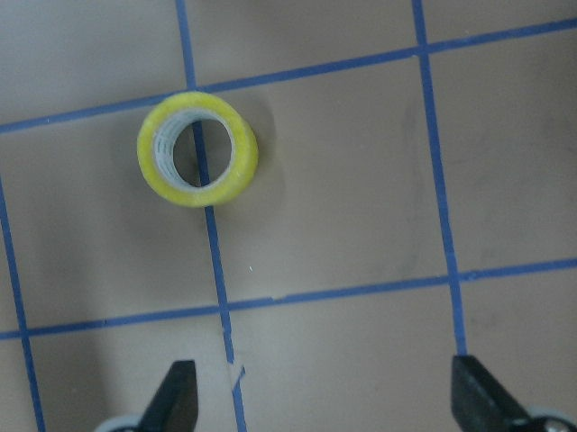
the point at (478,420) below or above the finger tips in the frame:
below
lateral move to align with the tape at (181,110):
left by 119 millimeters
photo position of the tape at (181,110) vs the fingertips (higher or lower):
higher
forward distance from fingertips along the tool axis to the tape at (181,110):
256 millimeters
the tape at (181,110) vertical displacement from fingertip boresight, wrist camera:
up by 135 millimeters
